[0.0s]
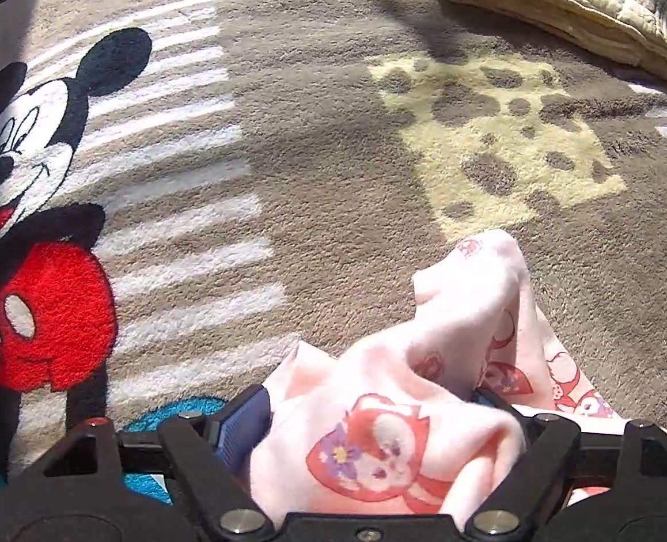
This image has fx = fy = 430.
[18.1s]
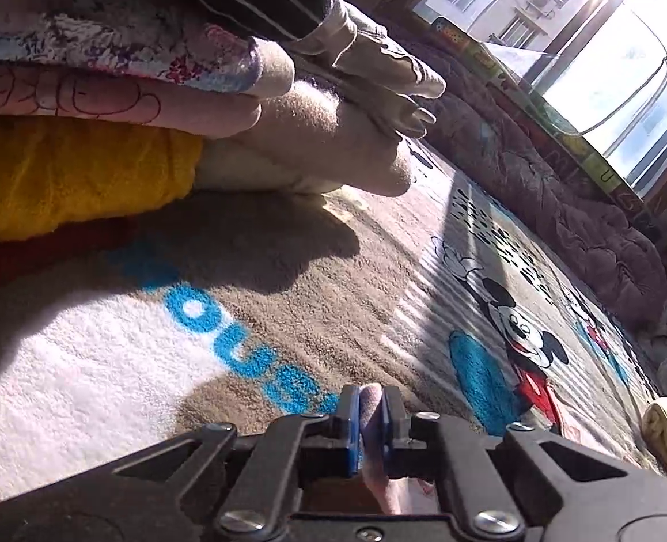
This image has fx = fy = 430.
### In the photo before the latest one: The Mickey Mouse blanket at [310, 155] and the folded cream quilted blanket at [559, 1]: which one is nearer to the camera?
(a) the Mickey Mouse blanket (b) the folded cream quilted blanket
(a) the Mickey Mouse blanket

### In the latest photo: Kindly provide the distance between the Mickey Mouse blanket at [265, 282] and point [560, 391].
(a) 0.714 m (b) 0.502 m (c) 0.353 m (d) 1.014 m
(c) 0.353 m

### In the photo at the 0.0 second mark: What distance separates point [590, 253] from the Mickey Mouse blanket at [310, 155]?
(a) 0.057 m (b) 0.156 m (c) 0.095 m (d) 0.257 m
(b) 0.156 m

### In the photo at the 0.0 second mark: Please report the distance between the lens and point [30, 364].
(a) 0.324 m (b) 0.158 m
(b) 0.158 m

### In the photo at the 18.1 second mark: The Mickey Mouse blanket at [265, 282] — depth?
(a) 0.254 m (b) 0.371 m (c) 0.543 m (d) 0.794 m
(a) 0.254 m

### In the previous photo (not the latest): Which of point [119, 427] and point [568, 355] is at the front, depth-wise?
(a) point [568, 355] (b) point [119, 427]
(b) point [119, 427]

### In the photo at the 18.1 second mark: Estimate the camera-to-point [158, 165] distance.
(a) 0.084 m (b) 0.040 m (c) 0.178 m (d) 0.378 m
(c) 0.178 m

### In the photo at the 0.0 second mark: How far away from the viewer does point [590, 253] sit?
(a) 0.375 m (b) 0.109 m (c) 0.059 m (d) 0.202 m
(d) 0.202 m

